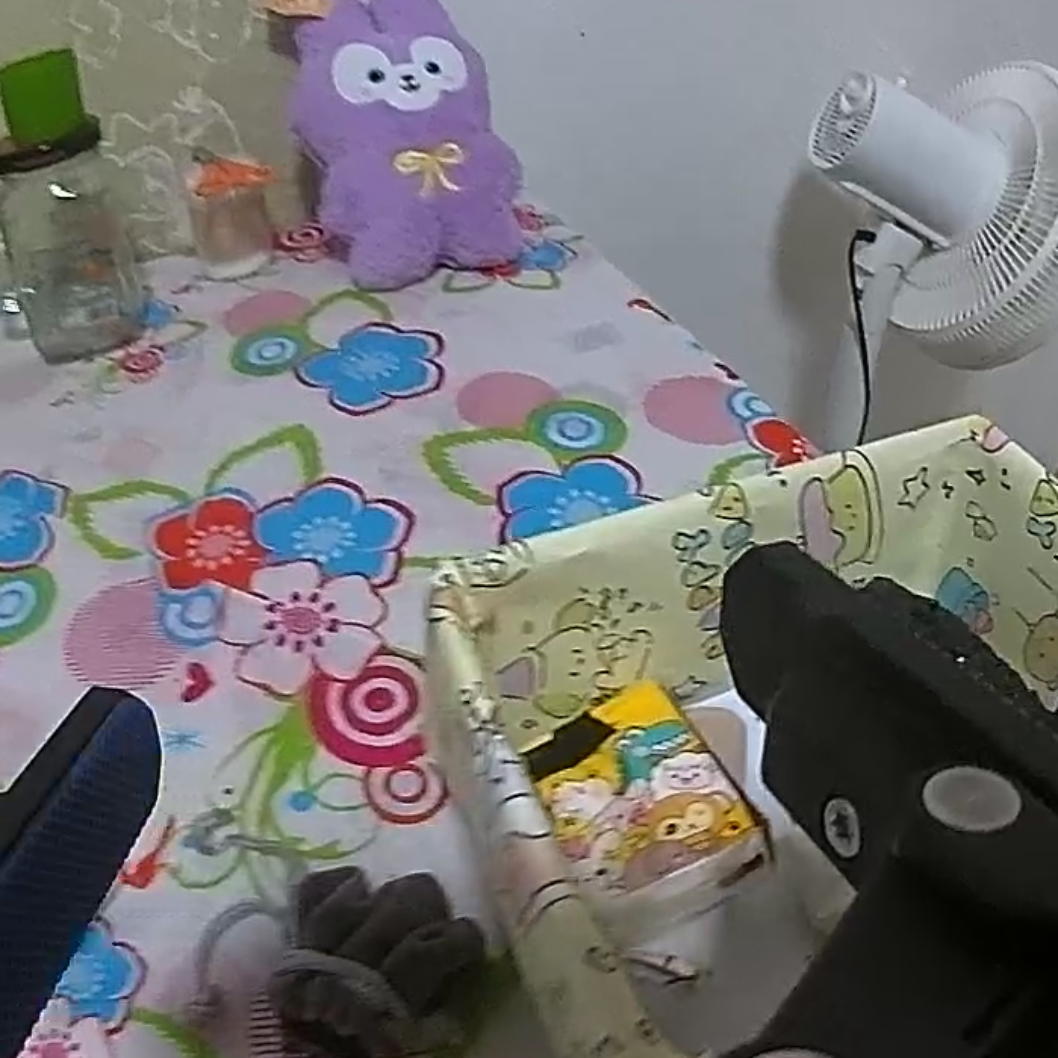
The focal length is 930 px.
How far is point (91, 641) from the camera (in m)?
0.344
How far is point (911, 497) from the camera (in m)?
0.288
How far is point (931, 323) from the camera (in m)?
0.742
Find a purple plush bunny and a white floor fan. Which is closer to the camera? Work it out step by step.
Purple plush bunny: pixel (391, 87), depth ≈ 56.8 cm
White floor fan: pixel (996, 189), depth ≈ 69.3 cm
Depths: 56.8 < 69.3
Closer: purple plush bunny
